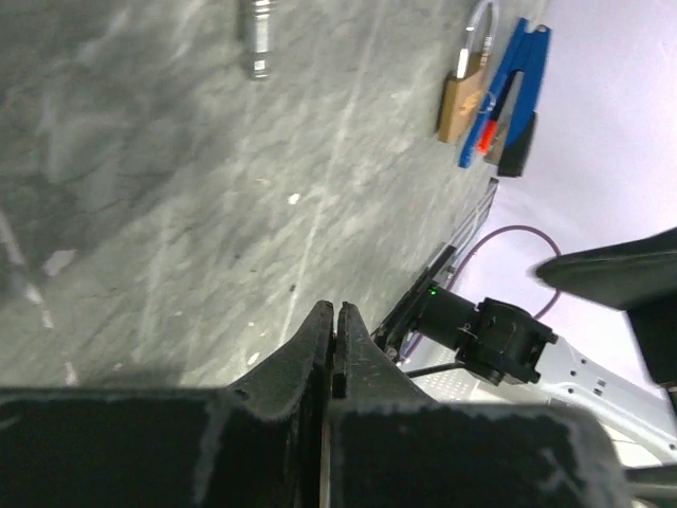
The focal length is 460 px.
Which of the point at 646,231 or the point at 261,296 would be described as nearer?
the point at 261,296

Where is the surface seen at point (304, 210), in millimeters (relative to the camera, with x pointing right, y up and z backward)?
(-18, 22, -236)

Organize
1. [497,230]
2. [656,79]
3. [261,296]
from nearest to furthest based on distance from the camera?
[261,296] → [656,79] → [497,230]

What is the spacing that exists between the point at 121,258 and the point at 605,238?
28.04 inches

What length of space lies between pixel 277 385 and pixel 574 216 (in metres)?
0.717

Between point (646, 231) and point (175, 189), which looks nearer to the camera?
point (175, 189)

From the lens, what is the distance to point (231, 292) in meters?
0.211

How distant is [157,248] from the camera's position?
16.0 cm

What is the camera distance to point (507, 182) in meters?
0.725

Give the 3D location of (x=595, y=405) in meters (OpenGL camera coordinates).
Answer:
(0.266, -0.157, -0.458)

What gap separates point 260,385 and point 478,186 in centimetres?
58.4

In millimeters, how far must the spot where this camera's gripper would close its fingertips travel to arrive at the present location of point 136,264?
69

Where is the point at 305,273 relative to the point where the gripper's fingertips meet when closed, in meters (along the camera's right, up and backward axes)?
(-0.019, 0.007, -0.118)

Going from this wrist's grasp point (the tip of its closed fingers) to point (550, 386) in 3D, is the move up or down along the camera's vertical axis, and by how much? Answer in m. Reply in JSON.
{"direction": "down", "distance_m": 0.122}

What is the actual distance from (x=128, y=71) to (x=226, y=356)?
0.482 feet

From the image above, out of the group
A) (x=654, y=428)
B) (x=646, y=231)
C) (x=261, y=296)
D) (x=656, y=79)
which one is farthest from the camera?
(x=646, y=231)

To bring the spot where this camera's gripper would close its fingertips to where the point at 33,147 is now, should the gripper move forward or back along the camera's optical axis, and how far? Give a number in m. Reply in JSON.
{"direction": "back", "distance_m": 0.038}

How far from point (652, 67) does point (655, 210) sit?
0.633 ft

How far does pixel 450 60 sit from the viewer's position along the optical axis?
32.3 centimetres

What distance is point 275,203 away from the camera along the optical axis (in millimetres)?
211

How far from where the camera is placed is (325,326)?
117 millimetres

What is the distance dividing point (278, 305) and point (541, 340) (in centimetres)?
34.7

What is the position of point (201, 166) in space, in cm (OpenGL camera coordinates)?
(-4.8, 3.0, -16.1)

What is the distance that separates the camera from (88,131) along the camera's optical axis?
121mm

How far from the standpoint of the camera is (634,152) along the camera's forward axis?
0.599m

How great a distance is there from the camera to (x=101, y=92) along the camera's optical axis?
0.393ft

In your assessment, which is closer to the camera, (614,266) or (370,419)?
(370,419)
